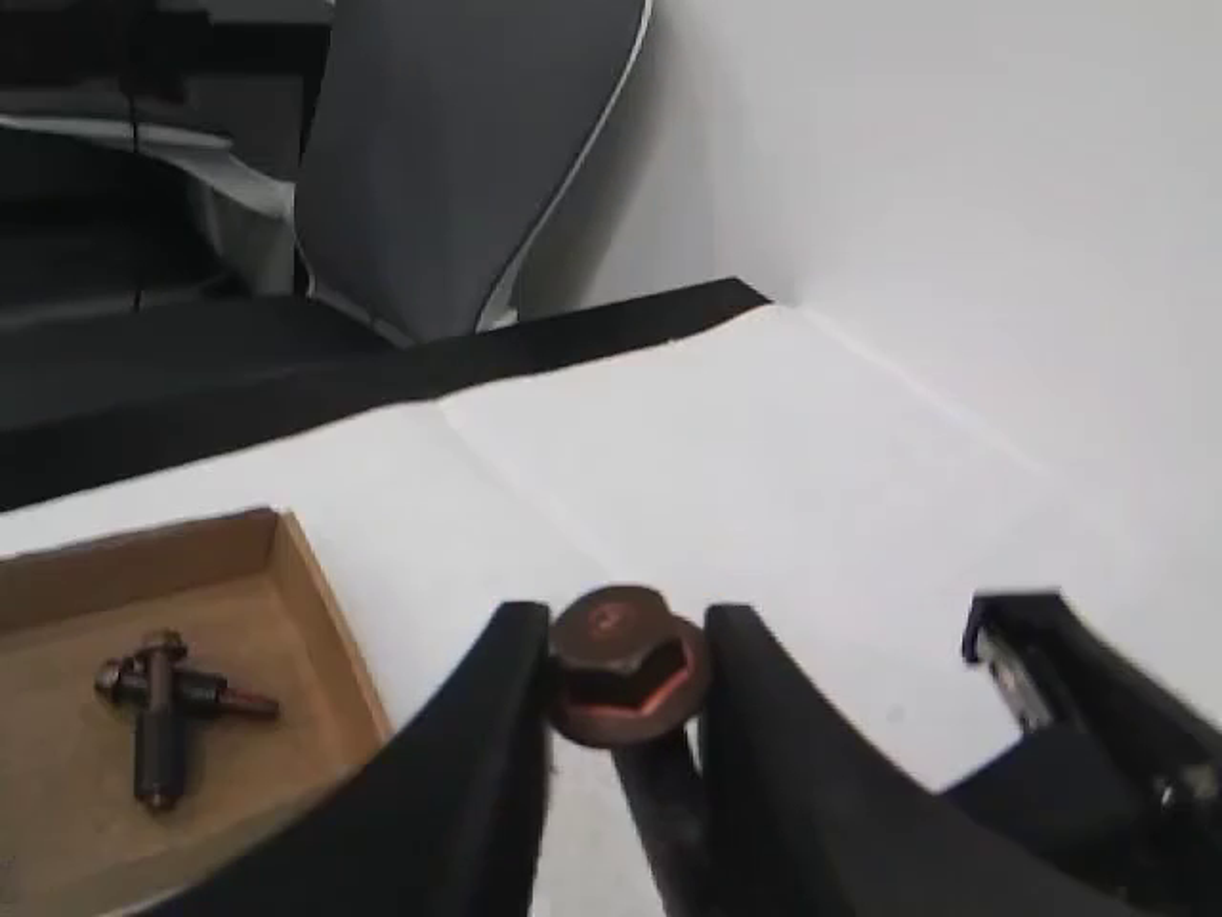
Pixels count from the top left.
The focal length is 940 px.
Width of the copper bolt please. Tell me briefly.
Probably around 0.016 metres.

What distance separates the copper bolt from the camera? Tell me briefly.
It's about 0.099 metres away.

